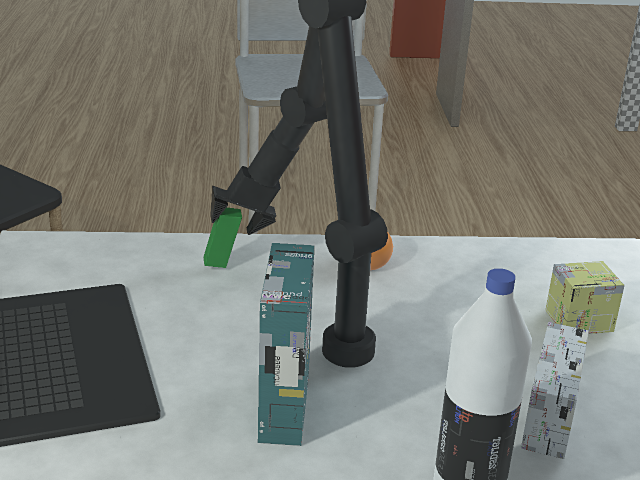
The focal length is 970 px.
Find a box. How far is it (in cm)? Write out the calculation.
Location: (285, 343)
Opposite edges: (279, 443), (288, 244)
Apparent size = √((288 - 279)² + (443 - 244)²) = 199 px
Real size ≈ 25.8 cm
Depth = focal length · real size / apparent size = 970 · 25.8 / 199 = 125.8 cm
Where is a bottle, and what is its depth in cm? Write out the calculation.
Location: (484, 386)
Opposite edges: (448, 371), (524, 381)
Apparent size = √((524 - 448)² + (381 - 371)²) = 77 px
Real size ≈ 8.5 cm
Depth = focal length · real size / apparent size = 970 · 8.5 / 77 = 107.1 cm
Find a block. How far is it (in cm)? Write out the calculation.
Location: (222, 238)
Opposite edges: (210, 233), (234, 241)
Apparent size = √((234 - 210)² + (241 - 233)²) = 25 px
Real size ≈ 4.1 cm
Depth = focal length · real size / apparent size = 970 · 4.1 / 25 = 159.1 cm
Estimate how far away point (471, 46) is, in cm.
493.5
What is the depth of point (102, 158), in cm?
354.3
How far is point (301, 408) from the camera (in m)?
1.23
